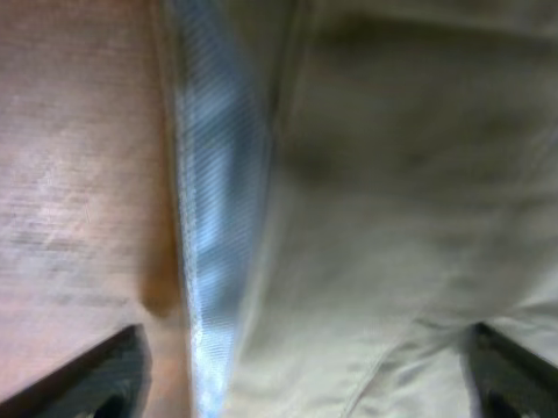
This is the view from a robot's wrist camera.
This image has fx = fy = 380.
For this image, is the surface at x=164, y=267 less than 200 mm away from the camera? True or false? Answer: true
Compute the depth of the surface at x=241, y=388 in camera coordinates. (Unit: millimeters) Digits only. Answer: 123
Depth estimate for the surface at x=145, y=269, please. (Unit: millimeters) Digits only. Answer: 90
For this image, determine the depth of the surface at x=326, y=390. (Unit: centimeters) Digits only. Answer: 12.3
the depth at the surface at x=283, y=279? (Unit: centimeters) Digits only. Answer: 8.8
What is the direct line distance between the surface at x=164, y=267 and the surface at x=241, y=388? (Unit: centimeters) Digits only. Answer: 5.9
